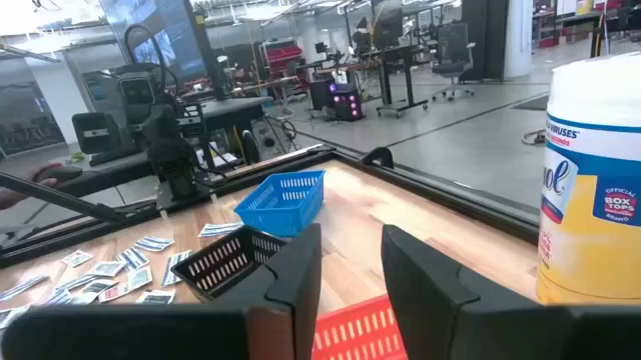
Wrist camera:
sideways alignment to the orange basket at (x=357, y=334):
right: 18 millimeters
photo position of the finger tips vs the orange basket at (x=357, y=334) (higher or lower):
higher
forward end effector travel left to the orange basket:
106 millimeters
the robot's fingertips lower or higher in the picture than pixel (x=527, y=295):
higher
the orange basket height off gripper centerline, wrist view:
down: 153 millimeters
